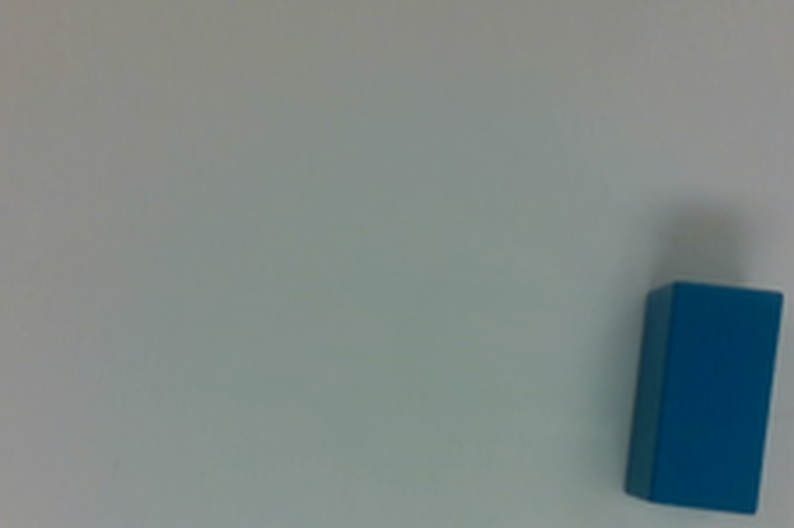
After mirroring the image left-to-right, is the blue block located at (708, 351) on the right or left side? Left.
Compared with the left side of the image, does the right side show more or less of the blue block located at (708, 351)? More.
